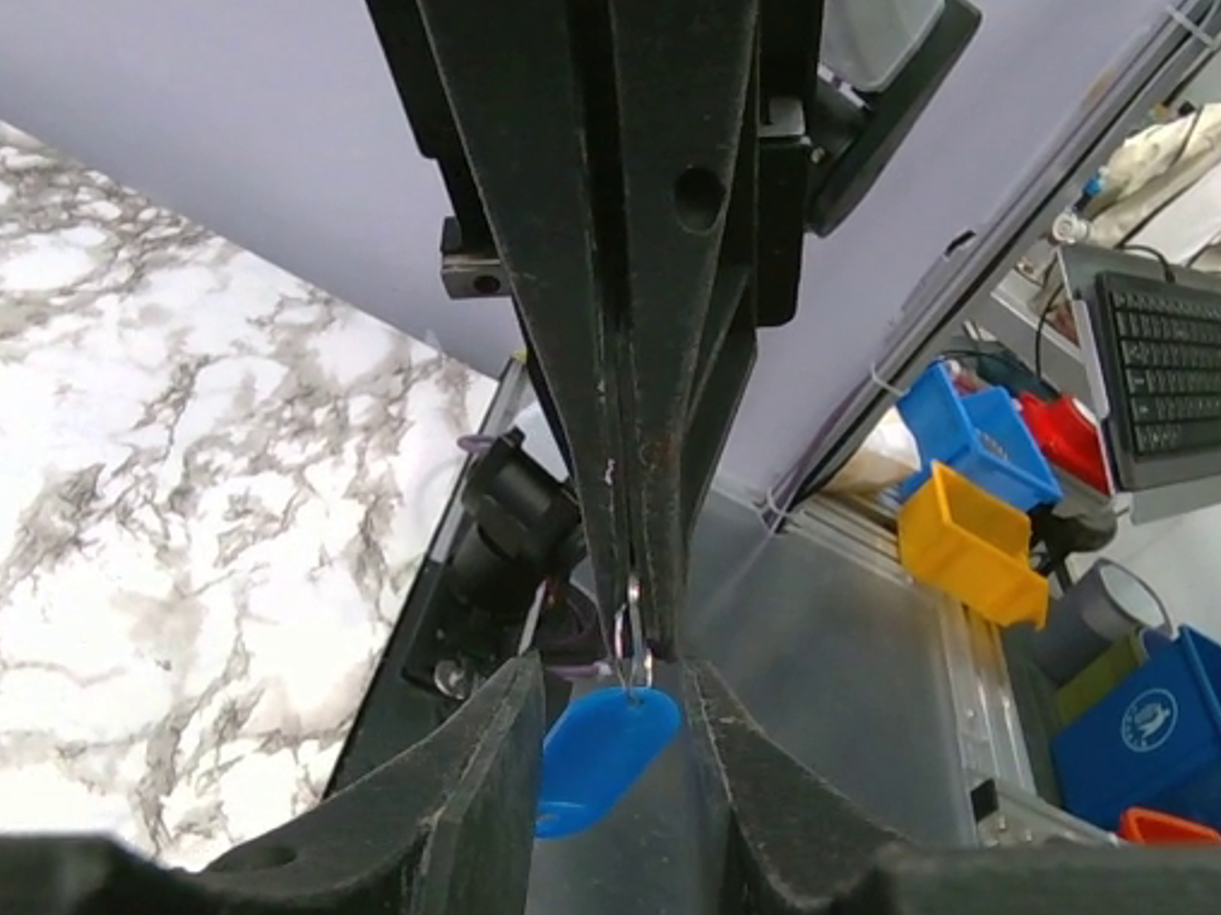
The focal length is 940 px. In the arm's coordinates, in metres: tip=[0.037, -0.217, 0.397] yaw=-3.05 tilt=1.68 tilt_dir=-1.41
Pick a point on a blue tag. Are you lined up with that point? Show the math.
Blue tag: at (609, 733)
Spot straight below the gripper: below the picture
Gap right in the picture ~ 0.009 m
Gap up in the picture ~ 0.005 m
Picture right, in the arm's axes = (cos(yaw), sin(yaw)) = (cos(-3.05), sin(-3.05)) = (-0.996, -0.091)
Picture up, in the arm's axes = (-sin(yaw), cos(yaw)) = (0.091, -0.996)
Move = gap right * picture right + gap up * picture up = 0.009 * (-0.996, -0.091) + 0.005 * (0.091, -0.996) = (-0.009, -0.006) m
Target = tip + move = (0.037, -0.217) + (-0.009, -0.006) = (0.028, -0.223) m
Length of the move = sqrt((-0.009)**2 + (-0.006)**2) = 0.011 m
Lined up (within 0.02 m)? 0.011 < 0.02, so yes
